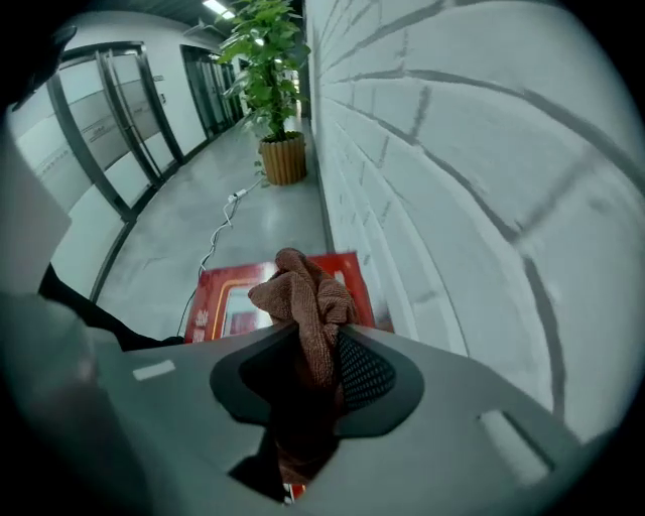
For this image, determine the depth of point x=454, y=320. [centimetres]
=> Around 8.5 centimeters
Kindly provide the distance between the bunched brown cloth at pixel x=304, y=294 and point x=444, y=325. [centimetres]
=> Around 11.3 centimeters
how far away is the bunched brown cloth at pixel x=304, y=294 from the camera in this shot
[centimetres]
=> Around 10.7 centimeters
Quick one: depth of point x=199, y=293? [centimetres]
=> Around 14.2 centimeters
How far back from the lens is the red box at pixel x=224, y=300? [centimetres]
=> Around 13.4 centimeters
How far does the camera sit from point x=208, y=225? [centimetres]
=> Around 102.5 centimeters
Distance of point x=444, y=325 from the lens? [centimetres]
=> Around 9.4 centimeters
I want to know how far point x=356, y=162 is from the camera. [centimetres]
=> Around 27.9 centimeters
